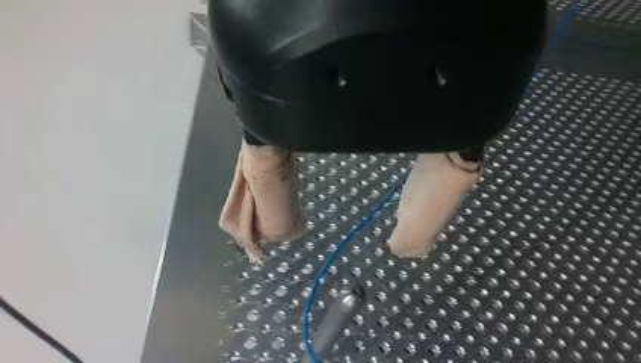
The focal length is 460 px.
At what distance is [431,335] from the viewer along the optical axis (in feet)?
1.185

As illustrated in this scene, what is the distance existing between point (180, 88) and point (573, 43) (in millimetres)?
511

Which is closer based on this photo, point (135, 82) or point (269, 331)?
point (269, 331)

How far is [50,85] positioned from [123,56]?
0.263 ft

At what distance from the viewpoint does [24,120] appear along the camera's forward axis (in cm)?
42.9

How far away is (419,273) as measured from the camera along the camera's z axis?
38.9cm

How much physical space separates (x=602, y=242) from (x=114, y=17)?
0.580 m

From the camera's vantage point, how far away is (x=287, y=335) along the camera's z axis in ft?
1.120

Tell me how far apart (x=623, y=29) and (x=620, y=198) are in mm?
326

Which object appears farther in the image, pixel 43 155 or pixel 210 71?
pixel 210 71

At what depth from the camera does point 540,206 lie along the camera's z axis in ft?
1.483

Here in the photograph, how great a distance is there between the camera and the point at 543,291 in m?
0.401

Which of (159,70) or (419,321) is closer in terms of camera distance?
(419,321)

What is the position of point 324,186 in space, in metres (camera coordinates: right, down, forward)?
(-0.001, -0.008, 0.418)

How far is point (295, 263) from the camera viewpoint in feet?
1.223

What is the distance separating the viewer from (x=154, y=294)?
34.2cm

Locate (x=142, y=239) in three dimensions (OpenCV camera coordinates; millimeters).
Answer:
(-150, 36, 378)

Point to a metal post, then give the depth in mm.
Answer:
(333, 324), 221 mm
